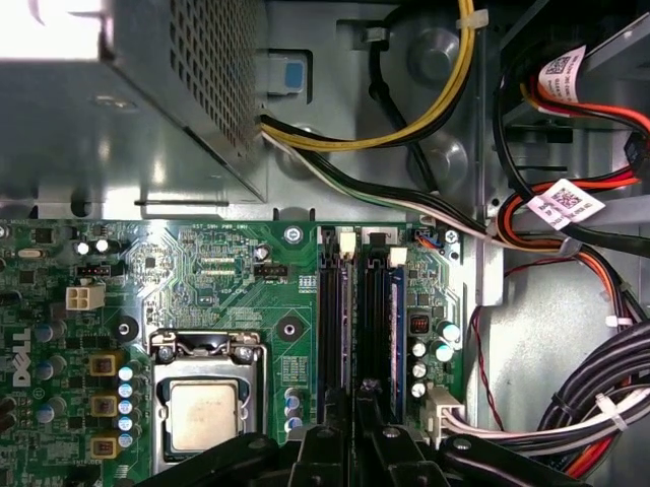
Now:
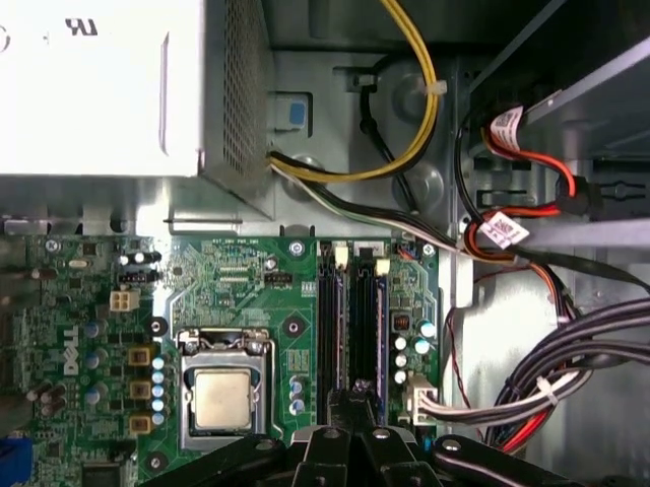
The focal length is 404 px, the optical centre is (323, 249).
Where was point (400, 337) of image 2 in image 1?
[418, 342]
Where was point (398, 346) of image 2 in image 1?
[416, 353]
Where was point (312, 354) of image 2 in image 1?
[312, 362]
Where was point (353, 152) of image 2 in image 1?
[361, 122]
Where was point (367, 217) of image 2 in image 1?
[377, 198]
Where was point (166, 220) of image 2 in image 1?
[137, 202]
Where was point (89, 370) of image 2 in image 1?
[43, 382]
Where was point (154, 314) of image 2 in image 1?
[122, 313]
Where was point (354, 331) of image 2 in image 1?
[363, 334]
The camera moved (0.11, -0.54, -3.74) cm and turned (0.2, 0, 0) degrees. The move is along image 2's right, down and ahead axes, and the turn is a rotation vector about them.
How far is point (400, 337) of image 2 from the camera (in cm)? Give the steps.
In image 1: (418, 342)
Lens distortion: small
Without the rotation = (418, 342) rotated by (-0.2, 0, 0) degrees = (418, 343)
Parallax in x = 418 - 400 = 18 px
Pixels from centre = 418 - 323 = 95 px
Depth = (focal length × move right - pixels from centre × move ahead) / parallax = (404 × 0.11 - 95 × (-3.74)) / 18 = (44.44 - (-355.3)) / 18 = 399.74 / 18 = 22.2 cm
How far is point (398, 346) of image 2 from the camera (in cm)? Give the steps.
In image 1: (416, 353)
Lens distortion: small
Without the rotation = (416, 353) rotated by (-0.2, 0, 0) degrees = (416, 355)
Parallax in x = 416 - 398 = 18 px
Pixels from centre = 416 - 323 = 93 px
Depth = (focal length × move right - pixels from centre × move ahead) / parallax = (404 × 0.11 - 93 × (-3.74)) / 18 = (44.44 - (-347.82)) / 18 = 392.26 / 18 = 21.8 cm
